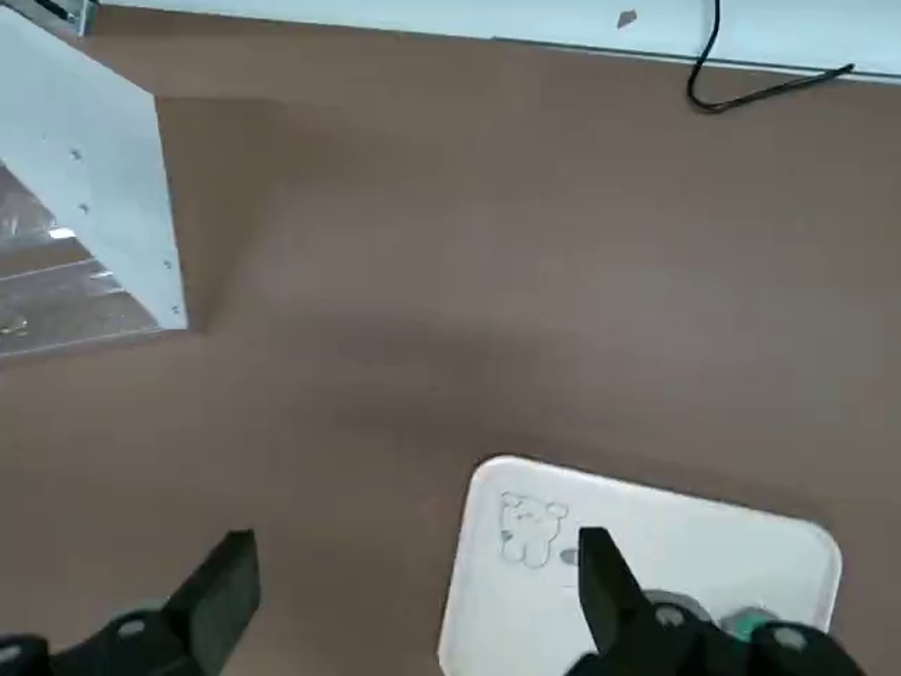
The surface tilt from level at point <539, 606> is 1°.
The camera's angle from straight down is 10°.
